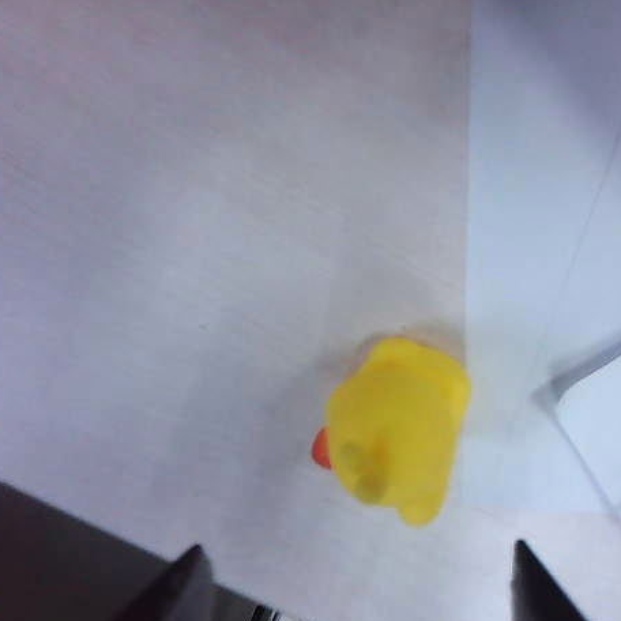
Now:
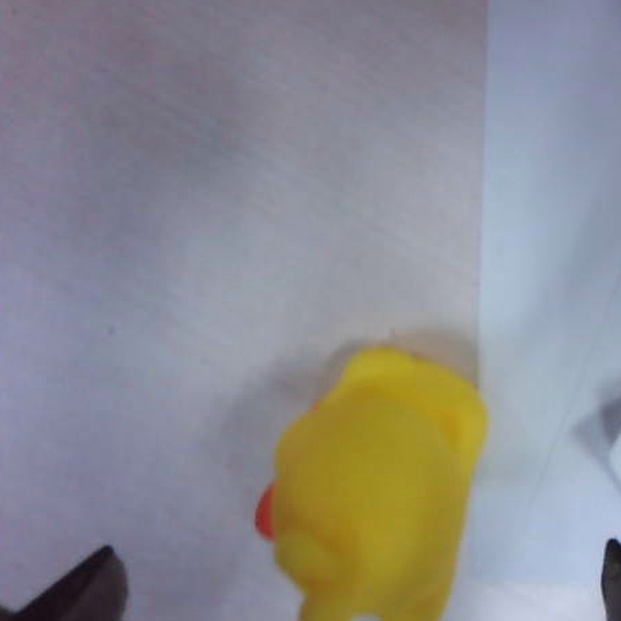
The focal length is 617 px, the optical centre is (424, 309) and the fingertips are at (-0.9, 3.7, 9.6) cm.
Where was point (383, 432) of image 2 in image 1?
[401, 389]
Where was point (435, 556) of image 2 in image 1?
[436, 466]
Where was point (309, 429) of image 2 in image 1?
[351, 389]
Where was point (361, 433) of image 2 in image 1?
[387, 389]
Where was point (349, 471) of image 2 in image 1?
[379, 413]
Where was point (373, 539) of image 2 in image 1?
[397, 453]
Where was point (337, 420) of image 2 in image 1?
[368, 382]
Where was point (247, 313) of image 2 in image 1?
[301, 314]
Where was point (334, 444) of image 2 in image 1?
[369, 396]
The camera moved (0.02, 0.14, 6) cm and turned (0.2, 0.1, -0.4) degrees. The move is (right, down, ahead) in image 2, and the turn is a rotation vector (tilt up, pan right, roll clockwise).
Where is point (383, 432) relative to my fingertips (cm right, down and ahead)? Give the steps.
In image 1: (401, 389)
Lens distortion: small
With the camera's turn undone = (401, 389) rotated by (-0.2, -0.1, 0.4) degrees = (399, 391)
Shift in y = 391 - 432 = -41 px
Pixels from centre = 391 - 309 = 82 px
Depth = (focal length * move down - pixels from centre * move ahead) / shift = (617 * 0.14 - 82 * 6) / (-41) = (86.38 - 492) / (-41) = -405.62 / (-41) = 9.9 cm
Right of the camera = (x - centre x) * depth / focal length = (383 - 424) * 9.9 / 617 = -0.7 cm
Down from the camera = (y - centre y) * depth / focal length = (432 - 309) * 9.9 / 617 = 2.0 cm
From the fingertips = (right, down, depth) - fingertips = (-0.7, 2.0, 9.9) - (-0.9, 3.7, 9.6) = (0.2, -1.7, 0.3) cm
Would the fingertips close on that exact spot? maybe
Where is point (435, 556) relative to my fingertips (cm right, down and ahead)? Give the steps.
In image 1: (436, 466)
Lens distortion: small
With the camera's turn undone = (436, 466) rotated by (-0.2, -0.1, 0.4) degrees = (434, 468)
Shift in y = 468 - 556 = -88 px
Pixels from centre = 468 - 309 = 159 px
Depth = (focal length * move down - pixels from centre * move ahead) / shift = (617 * 0.14 - 159 * 6) / (-88) = (86.38 - 954) / (-88) = -867.62 / (-88) = 9.9 cm
Right of the camera = (x - centre x) * depth / focal length = (435 - 424) * 9.9 / 617 = 0.2 cm
Down from the camera = (y - centre y) * depth / focal length = (556 - 309) * 9.9 / 617 = 4.0 cm
From the fingertips = (right, down, depth) - fingertips = (0.2, 4.0, 9.9) - (-0.9, 3.7, 9.6) = (1.1, 0.3, 0.3) cm
Would the fingertips close on that exact spot? yes
